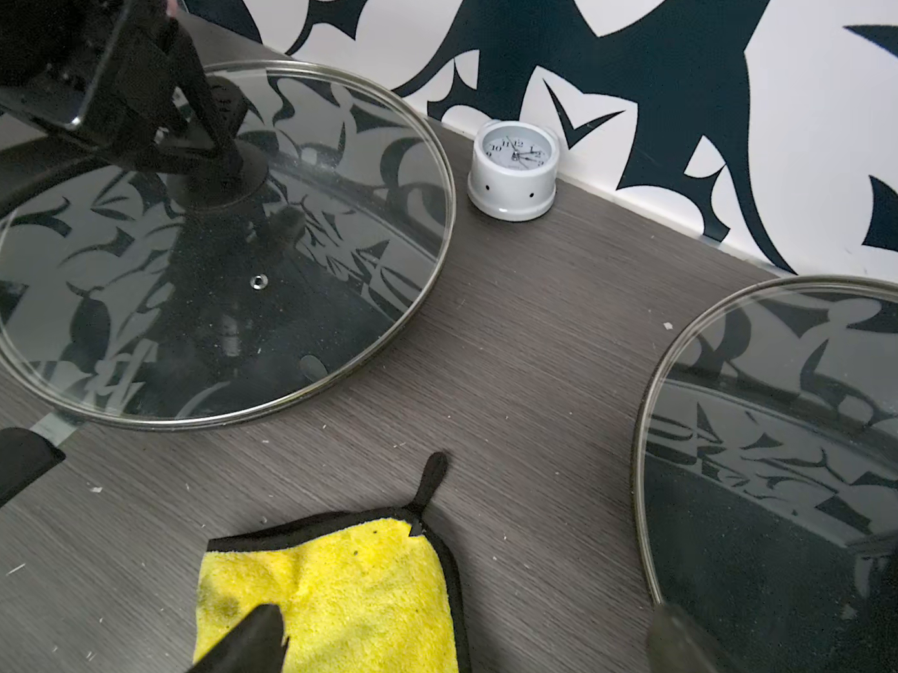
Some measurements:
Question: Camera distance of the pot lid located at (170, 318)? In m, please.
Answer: roughly 0.257 metres

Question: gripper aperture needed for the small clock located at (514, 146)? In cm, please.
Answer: roughly 7.6 centimetres

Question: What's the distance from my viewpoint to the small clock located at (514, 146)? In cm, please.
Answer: roughly 41.1 centimetres

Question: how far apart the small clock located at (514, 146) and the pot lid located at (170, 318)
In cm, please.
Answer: roughly 31.7 centimetres

